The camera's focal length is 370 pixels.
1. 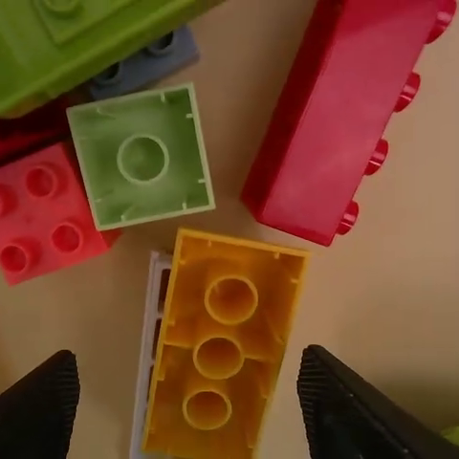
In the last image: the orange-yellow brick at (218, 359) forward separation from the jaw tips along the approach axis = 6 mm
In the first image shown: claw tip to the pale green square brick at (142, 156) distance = 57 mm
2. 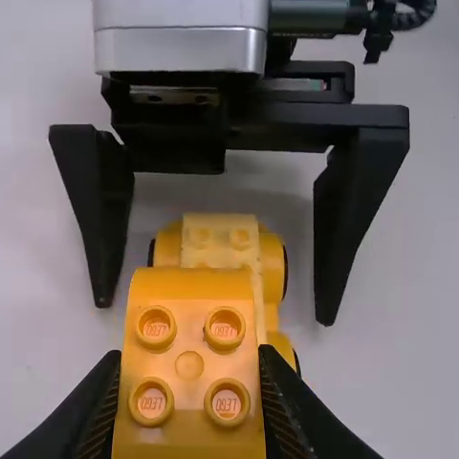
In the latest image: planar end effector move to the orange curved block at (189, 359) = 0 mm left, 10 mm up
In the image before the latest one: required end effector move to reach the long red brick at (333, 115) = 33 mm right, 60 mm up, 18 mm forward
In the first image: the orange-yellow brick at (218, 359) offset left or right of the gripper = 8 mm right
